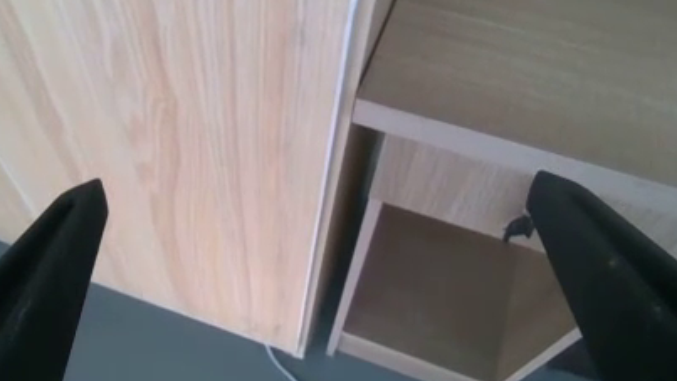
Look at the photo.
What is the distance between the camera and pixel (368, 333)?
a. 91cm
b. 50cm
a. 91cm
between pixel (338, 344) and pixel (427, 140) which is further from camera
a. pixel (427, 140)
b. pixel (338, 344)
b. pixel (338, 344)
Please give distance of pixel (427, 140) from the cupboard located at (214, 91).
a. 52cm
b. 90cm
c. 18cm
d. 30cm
c. 18cm
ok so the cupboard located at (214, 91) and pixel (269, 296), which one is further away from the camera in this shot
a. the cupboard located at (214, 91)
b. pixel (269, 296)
b. pixel (269, 296)
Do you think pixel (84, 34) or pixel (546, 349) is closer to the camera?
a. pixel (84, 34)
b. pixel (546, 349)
a. pixel (84, 34)
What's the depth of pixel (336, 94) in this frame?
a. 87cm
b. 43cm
b. 43cm
